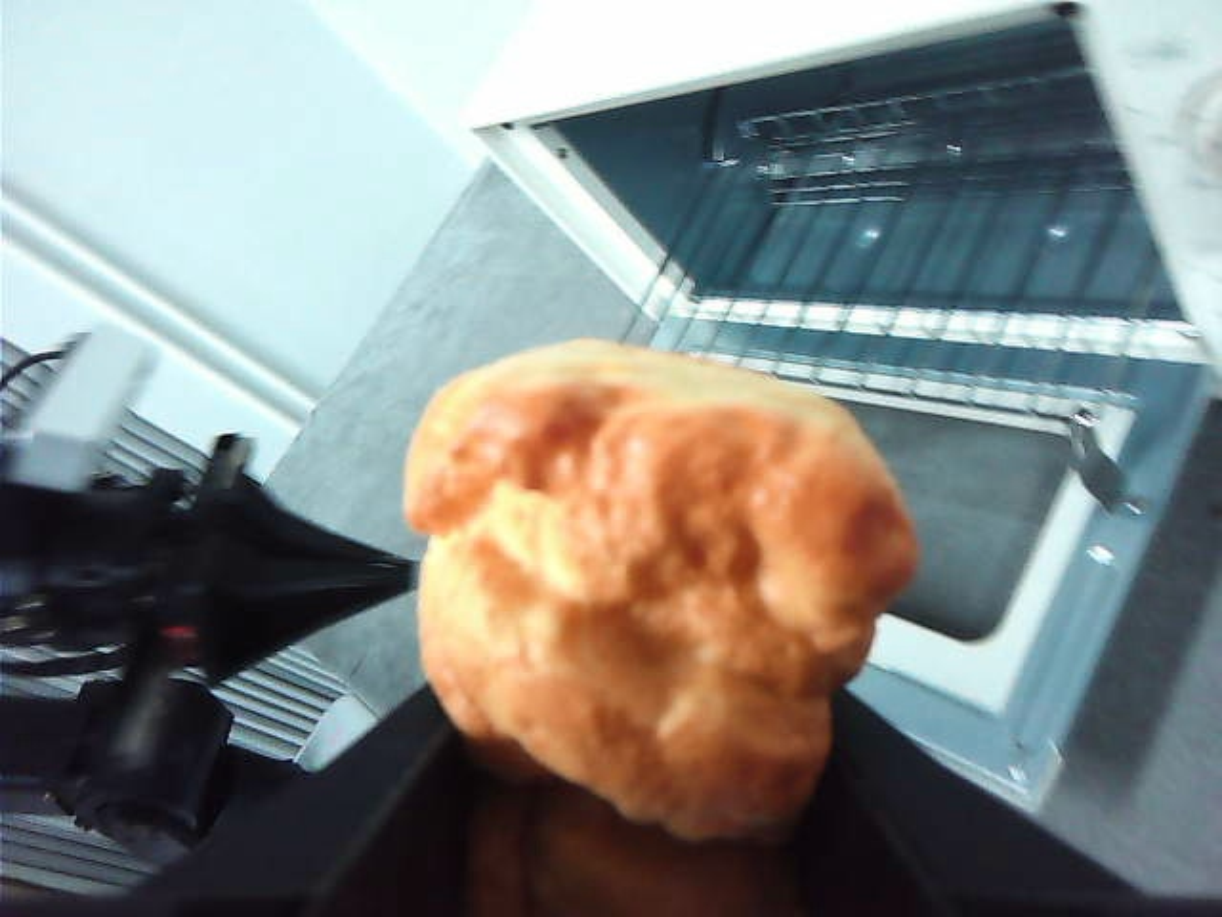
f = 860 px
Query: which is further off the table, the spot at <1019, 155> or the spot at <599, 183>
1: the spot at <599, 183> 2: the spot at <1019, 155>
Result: 1
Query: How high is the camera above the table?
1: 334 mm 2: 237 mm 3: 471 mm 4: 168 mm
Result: 1
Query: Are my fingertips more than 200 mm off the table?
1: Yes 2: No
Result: 1
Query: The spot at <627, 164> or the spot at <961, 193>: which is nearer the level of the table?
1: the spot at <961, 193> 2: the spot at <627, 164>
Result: 1
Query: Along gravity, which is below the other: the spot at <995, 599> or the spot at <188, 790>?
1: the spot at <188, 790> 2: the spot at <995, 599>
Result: 2
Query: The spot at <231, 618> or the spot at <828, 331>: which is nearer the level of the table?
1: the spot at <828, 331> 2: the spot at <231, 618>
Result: 1
